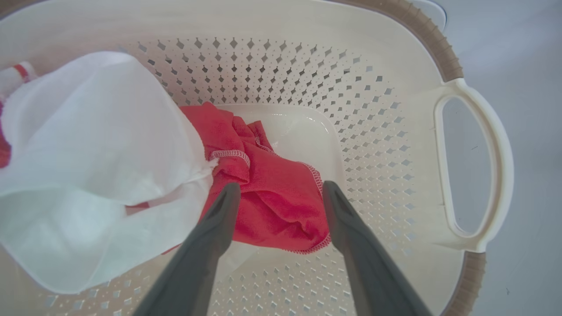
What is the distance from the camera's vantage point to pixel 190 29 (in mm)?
168

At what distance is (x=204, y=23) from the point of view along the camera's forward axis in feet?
0.540

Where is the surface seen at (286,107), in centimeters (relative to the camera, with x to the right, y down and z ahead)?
(0.6, -7.2, 25.0)

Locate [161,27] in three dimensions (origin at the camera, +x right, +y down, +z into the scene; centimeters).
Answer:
(-9.4, -11.1, 16.2)

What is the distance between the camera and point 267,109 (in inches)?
9.97

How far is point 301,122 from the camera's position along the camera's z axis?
0.823 feet

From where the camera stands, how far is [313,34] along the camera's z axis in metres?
0.168

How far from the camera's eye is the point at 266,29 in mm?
173

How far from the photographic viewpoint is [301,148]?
24.9cm

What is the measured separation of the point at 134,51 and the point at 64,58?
55mm

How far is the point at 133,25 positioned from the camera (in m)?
0.155

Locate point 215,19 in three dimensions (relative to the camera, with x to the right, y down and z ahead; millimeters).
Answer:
(-52, -117, 163)

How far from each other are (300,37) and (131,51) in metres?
0.145

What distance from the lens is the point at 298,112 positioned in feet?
0.814
